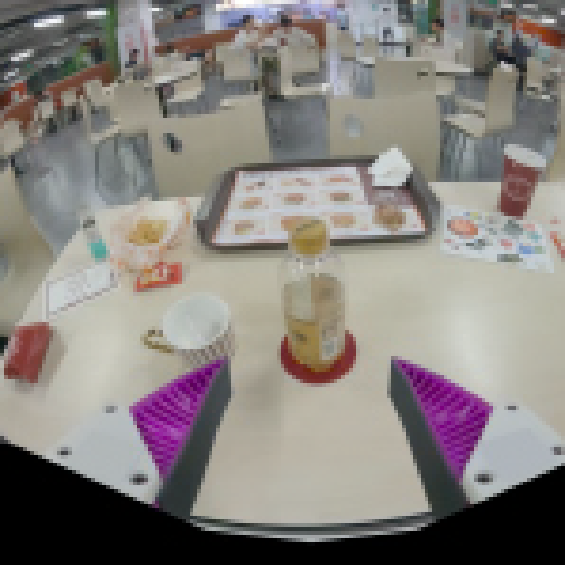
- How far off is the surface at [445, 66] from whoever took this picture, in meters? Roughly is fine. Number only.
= 1.71
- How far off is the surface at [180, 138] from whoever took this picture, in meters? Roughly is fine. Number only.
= 0.82
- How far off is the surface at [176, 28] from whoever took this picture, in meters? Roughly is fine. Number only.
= 5.01
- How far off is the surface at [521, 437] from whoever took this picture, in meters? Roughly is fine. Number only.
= 0.07
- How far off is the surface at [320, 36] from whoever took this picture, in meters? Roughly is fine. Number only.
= 4.80
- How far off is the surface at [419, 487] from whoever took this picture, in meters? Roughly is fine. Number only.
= 0.25
